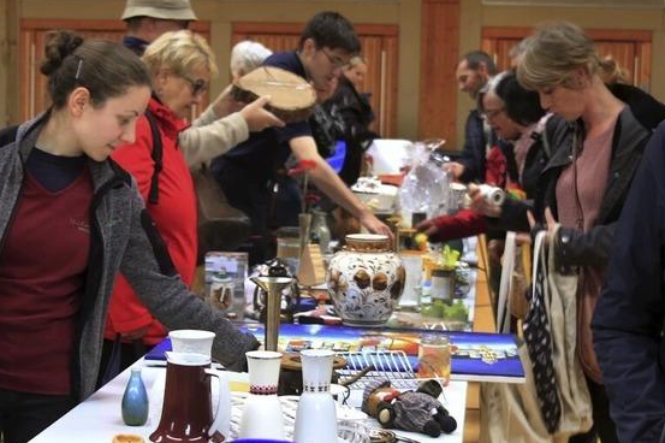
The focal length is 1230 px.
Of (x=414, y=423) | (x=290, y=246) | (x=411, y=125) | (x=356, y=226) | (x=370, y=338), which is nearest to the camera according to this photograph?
(x=414, y=423)

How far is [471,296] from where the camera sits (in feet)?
14.9

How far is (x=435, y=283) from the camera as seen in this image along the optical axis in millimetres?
4204

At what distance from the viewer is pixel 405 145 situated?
340 inches

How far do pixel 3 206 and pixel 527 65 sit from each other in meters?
1.65

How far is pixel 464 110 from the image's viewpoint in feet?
37.4

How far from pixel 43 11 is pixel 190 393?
10.7m

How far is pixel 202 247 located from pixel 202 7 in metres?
7.55

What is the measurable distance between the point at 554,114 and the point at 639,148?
0.65m

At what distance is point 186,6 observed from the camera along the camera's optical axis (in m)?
5.02

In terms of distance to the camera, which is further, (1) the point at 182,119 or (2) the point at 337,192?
(2) the point at 337,192

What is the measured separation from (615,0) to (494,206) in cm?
722

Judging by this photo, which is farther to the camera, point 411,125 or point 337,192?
point 411,125

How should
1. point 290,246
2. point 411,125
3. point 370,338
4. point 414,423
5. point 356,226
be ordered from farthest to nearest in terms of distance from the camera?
point 411,125 > point 356,226 > point 290,246 > point 370,338 > point 414,423

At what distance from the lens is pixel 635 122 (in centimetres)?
340

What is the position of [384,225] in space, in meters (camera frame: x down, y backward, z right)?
(0.02, -4.93, 0.21)

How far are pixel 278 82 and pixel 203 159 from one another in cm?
67

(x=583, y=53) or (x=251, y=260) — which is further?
(x=251, y=260)

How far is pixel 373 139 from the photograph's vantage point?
29.6 feet

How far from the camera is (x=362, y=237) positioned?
3530mm

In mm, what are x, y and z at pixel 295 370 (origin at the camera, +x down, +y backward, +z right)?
(297, -2457, -75)

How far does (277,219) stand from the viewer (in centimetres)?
549

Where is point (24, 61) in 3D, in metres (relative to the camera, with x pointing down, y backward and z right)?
(-1.54, -11.89, -2.99)
